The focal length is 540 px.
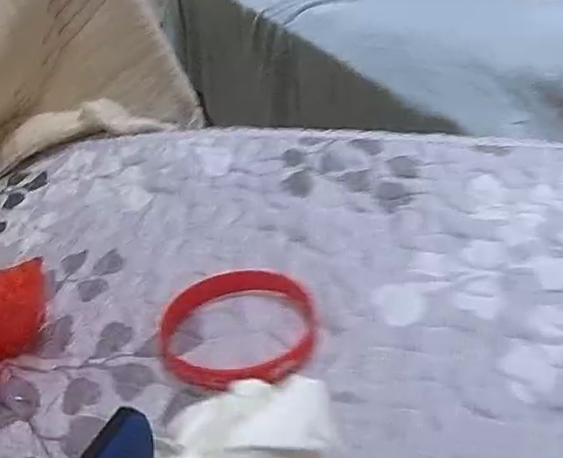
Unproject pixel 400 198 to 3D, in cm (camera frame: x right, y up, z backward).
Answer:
(6.5, 1.7, -28.9)

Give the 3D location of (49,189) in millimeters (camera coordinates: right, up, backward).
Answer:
(-169, 30, -362)

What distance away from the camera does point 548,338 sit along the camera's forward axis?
0.19m

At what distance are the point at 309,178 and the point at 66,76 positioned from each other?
30.8 cm

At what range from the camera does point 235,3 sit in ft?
3.89

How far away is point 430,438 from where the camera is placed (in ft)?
0.56

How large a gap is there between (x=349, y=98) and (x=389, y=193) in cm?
45.5

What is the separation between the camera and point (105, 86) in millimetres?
509

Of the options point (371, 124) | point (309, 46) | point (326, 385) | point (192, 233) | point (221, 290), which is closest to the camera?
point (326, 385)

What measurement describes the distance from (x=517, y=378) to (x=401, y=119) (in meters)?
0.46

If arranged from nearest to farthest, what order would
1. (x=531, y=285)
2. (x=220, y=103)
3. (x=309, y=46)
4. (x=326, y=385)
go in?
1. (x=326, y=385)
2. (x=531, y=285)
3. (x=309, y=46)
4. (x=220, y=103)

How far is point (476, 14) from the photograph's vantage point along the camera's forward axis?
0.74m

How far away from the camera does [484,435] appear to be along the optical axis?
16.5cm

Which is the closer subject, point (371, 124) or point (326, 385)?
point (326, 385)

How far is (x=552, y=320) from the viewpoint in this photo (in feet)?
0.66

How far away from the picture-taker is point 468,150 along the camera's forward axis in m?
0.32

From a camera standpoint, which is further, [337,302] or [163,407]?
[337,302]

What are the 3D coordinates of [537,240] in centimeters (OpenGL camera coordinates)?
(12.5, -0.5, -24.2)

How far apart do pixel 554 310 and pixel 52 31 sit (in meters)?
0.47

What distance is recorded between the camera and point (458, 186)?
0.951ft

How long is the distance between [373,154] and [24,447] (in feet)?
0.82

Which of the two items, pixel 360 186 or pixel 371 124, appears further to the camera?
pixel 371 124

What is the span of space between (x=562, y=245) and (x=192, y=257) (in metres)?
0.19
